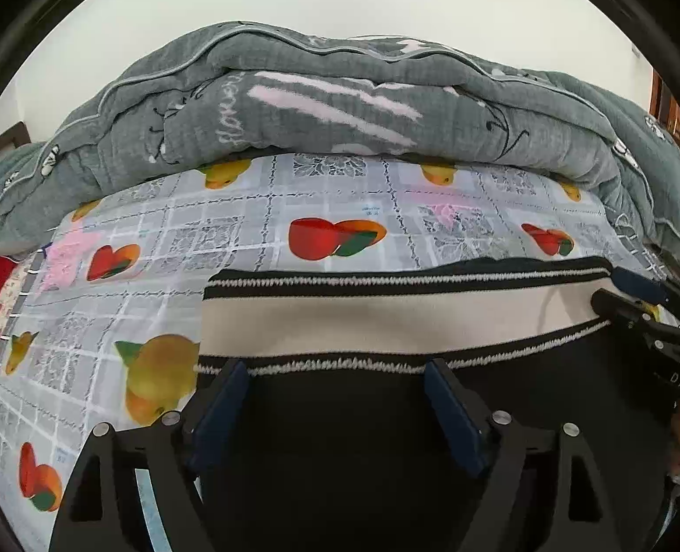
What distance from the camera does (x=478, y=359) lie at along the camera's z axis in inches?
4.03

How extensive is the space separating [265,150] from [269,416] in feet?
0.923

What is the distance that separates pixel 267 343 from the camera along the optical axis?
106mm

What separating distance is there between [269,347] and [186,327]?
91mm

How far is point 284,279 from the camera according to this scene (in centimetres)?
12.0

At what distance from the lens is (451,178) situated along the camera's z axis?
0.284 m

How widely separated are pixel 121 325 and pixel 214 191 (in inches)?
6.64

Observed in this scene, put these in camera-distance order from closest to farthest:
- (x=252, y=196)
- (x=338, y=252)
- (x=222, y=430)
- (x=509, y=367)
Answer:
(x=222, y=430)
(x=509, y=367)
(x=338, y=252)
(x=252, y=196)

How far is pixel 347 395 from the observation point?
97mm

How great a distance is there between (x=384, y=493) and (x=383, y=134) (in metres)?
0.288

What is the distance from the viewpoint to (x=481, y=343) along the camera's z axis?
4.15 inches

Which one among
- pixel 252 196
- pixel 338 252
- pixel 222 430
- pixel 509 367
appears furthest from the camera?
pixel 252 196

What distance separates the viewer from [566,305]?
0.367 feet

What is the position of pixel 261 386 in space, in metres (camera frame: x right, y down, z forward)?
(-0.031, 0.044, 0.099)

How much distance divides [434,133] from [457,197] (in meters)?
0.075

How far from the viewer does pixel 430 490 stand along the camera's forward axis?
0.076m

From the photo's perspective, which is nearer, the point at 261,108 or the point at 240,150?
the point at 261,108

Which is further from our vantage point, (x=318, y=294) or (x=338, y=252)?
(x=338, y=252)

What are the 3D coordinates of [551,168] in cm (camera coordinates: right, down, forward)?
(30.7, -16.2, 28.1)

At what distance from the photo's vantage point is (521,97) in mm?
223

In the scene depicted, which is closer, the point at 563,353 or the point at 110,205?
the point at 563,353

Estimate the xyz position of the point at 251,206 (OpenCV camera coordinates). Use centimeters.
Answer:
(-8.6, -6.9, 24.9)

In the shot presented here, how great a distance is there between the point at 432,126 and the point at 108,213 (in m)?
0.410
